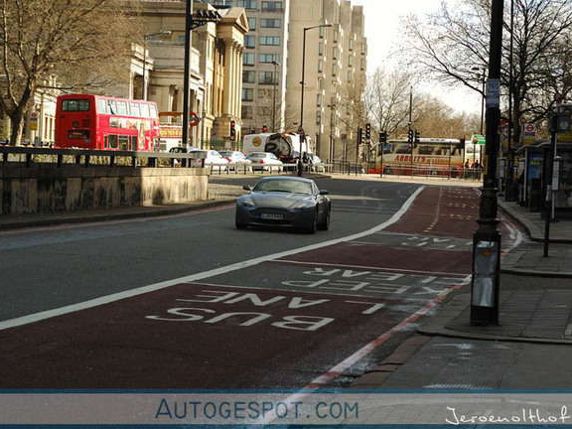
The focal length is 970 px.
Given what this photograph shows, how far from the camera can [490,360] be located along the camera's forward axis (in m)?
7.50

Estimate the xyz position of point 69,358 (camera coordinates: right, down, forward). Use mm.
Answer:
(-1591, 1060, 7126)

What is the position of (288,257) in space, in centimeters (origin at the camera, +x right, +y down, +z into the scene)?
(4, 72, 1613)

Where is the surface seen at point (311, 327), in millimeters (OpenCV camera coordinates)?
(241, 1073, 9268)

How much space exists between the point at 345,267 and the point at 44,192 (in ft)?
32.6

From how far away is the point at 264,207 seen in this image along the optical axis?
2125cm

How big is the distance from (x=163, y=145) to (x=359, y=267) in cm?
5622

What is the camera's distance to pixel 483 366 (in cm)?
723

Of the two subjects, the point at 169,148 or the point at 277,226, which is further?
the point at 169,148

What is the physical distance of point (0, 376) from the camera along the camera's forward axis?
6444 mm

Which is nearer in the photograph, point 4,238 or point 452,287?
point 452,287

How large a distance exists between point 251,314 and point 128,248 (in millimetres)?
6724

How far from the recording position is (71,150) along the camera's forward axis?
23.3 metres

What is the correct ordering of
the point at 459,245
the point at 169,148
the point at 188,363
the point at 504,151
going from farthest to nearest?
the point at 169,148 > the point at 504,151 > the point at 459,245 > the point at 188,363

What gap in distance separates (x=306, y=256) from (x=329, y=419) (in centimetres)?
1088

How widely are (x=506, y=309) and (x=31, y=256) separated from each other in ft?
23.5

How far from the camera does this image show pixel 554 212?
30.3m

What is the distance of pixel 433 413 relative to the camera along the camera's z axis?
5.68m

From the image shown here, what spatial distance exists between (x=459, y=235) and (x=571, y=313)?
13618 mm

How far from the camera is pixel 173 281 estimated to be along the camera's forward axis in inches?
475

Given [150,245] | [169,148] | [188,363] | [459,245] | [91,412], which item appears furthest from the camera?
[169,148]

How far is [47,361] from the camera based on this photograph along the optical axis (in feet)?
22.9

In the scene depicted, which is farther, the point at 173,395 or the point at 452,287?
the point at 452,287
